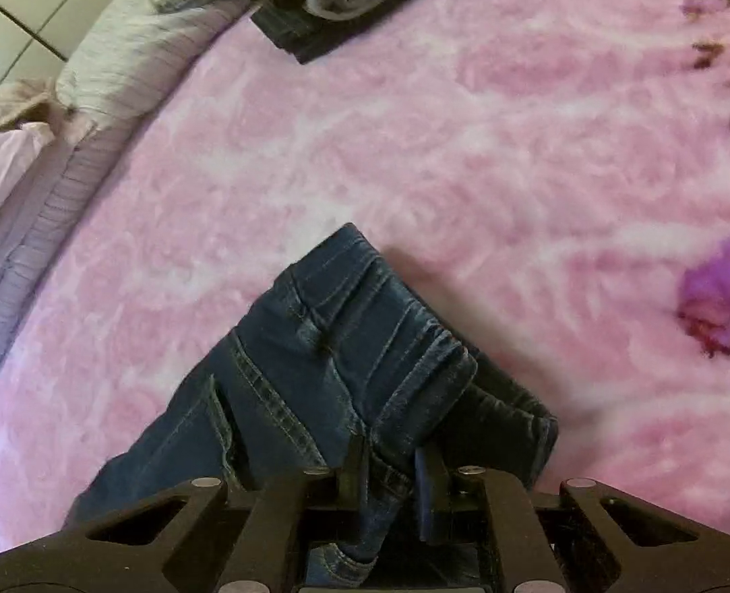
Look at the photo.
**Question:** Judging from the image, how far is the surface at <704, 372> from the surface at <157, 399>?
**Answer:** 377 millimetres.

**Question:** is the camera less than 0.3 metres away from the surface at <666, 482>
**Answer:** Yes.

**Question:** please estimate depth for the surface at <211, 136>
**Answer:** 525 millimetres.

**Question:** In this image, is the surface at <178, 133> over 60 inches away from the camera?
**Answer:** No.

